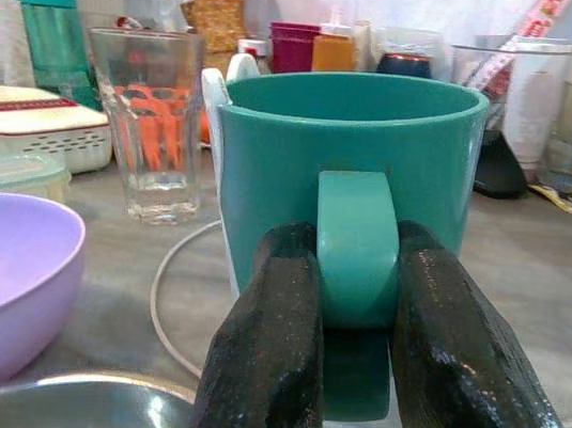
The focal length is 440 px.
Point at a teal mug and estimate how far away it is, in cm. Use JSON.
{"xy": [350, 154], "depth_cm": 9.4}
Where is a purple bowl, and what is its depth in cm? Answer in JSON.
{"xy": [41, 232], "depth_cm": 23.5}
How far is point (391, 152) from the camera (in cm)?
9.5
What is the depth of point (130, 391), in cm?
16.8
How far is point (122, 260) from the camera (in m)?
0.31
